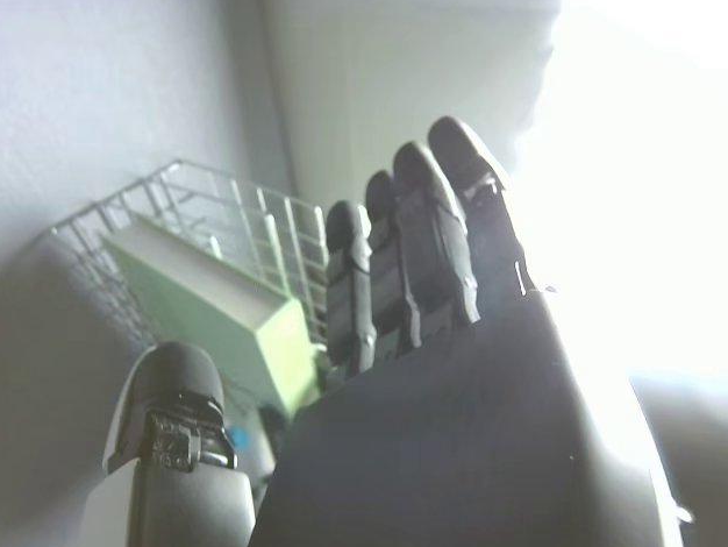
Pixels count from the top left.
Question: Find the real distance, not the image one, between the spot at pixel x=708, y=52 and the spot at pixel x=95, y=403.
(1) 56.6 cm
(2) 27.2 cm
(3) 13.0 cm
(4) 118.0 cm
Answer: (1) 56.6 cm

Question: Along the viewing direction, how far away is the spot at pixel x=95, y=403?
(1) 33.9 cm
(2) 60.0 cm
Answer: (1) 33.9 cm

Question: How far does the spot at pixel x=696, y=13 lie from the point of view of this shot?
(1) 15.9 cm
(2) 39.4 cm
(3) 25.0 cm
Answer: (3) 25.0 cm

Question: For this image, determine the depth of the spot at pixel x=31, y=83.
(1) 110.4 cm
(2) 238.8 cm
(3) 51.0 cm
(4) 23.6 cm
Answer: (4) 23.6 cm

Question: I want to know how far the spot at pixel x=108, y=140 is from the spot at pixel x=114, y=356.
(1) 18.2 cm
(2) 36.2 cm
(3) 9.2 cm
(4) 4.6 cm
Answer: (1) 18.2 cm

